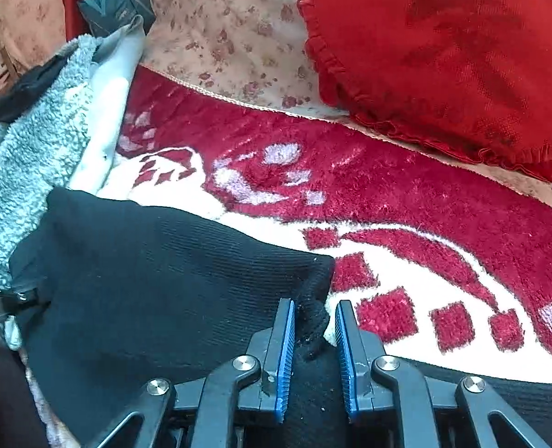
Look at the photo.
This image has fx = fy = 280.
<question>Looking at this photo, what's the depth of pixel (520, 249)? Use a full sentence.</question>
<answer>The z-distance from the camera to pixel (520, 249) is 12.1 centimetres.</answer>
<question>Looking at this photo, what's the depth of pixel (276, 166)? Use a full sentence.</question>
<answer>The z-distance from the camera to pixel (276, 166) is 20.8 centimetres.</answer>
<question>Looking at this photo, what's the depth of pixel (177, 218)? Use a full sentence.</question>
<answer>The z-distance from the camera to pixel (177, 218) is 16.6 centimetres.</answer>
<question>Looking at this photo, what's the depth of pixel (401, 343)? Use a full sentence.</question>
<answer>The z-distance from the camera to pixel (401, 343) is 10.8 centimetres.</answer>
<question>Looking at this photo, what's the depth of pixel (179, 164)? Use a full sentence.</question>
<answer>The z-distance from the camera to pixel (179, 164) is 27.0 centimetres.</answer>
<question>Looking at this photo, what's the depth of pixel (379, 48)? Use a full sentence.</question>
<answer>The z-distance from the camera to pixel (379, 48) is 21.7 centimetres.</answer>
